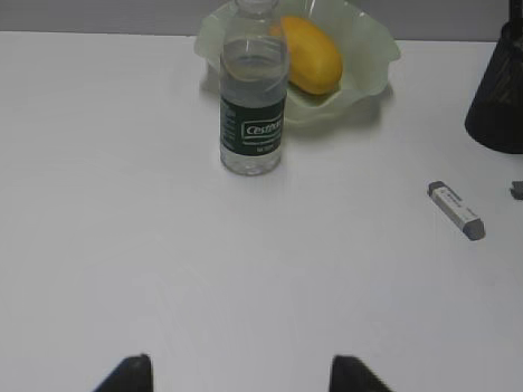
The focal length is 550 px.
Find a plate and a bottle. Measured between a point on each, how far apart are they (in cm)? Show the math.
Plate: pixel (372, 79), depth: about 57.2 cm
Bottle: pixel (252, 107), depth: about 46.3 cm
Offset in the image plane: about 14.1 cm
Depth offset = 57.2 - 46.3 = 10.9 cm
Straight-line distance = sqrt(offset in the image plane^2 + depth offset^2) = sqrt(14.1^2 + 10.9^2) = 17.8 cm
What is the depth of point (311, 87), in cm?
57.9
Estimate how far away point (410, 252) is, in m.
0.460
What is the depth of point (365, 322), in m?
0.412
